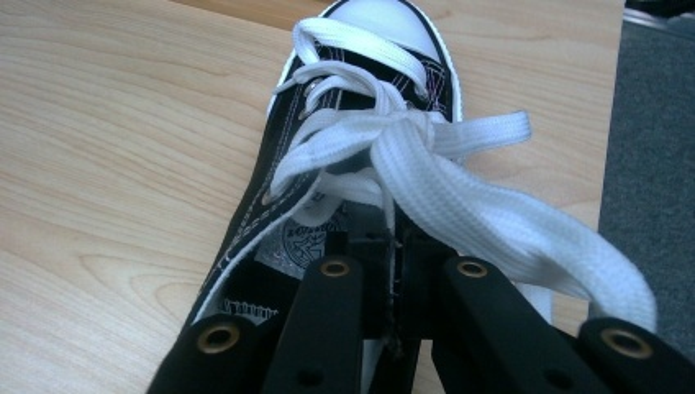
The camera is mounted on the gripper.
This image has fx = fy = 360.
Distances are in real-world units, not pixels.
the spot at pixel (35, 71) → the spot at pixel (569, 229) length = 30.3 cm
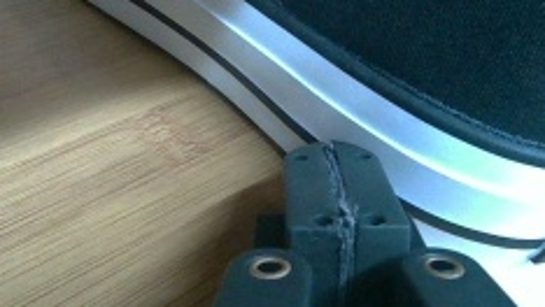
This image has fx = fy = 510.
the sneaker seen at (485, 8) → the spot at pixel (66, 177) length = 9.1 cm
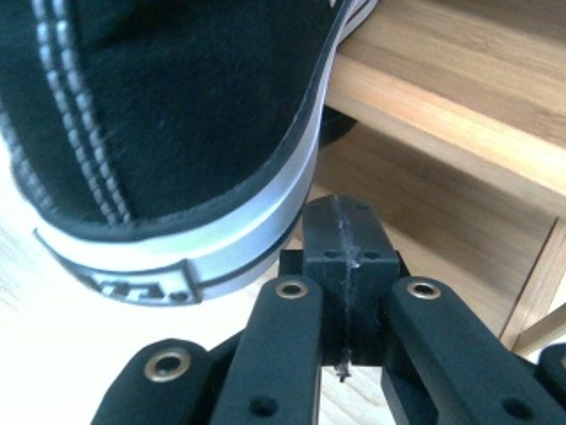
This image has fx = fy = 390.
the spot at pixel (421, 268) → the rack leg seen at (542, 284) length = 8.9 cm
